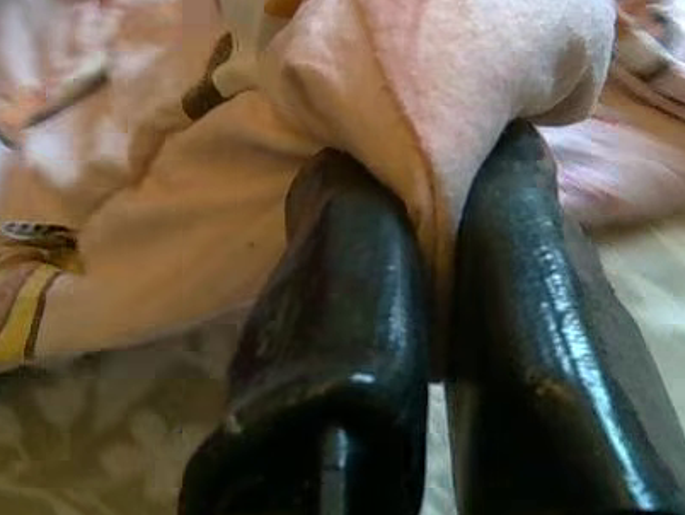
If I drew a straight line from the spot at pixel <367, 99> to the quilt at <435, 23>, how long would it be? 11 mm.
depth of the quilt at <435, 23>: 68 mm.
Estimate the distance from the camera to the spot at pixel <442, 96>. 65 mm.
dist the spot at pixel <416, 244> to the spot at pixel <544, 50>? 30 mm.
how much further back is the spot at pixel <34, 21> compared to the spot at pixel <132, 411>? 144 mm.
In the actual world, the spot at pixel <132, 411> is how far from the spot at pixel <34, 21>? 313 mm.
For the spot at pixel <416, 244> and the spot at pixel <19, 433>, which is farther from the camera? The spot at pixel <19, 433>.
